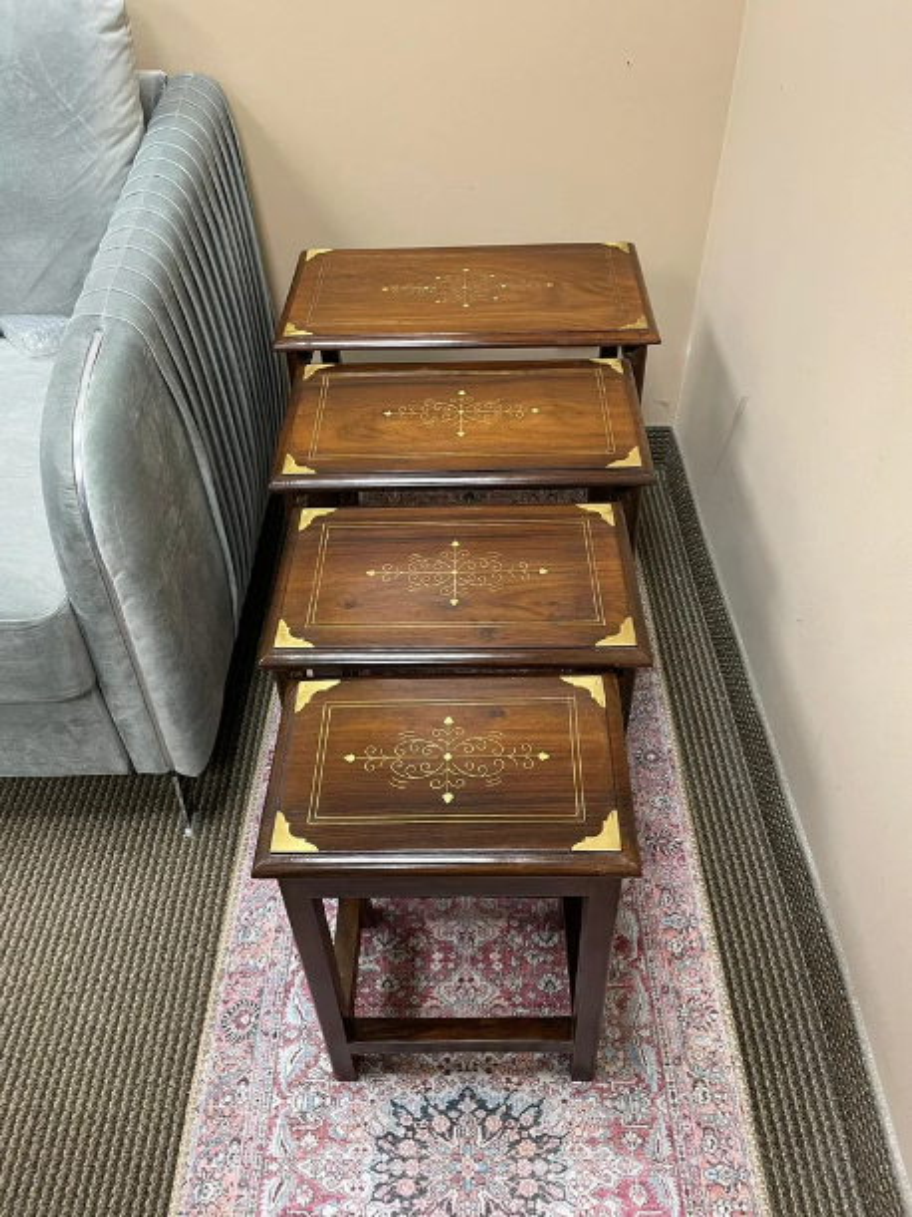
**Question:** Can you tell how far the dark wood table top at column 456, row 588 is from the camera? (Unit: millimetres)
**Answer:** 1699 mm

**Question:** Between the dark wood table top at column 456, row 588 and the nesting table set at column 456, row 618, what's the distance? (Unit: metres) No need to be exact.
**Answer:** 0.05 m

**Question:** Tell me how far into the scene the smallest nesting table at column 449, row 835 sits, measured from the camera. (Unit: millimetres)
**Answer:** 1466 mm

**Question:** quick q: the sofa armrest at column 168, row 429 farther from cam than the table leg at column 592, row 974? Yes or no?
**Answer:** yes

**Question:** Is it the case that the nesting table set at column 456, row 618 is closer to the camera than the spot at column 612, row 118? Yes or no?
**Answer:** yes

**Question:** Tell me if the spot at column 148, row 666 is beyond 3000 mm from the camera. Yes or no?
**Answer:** no

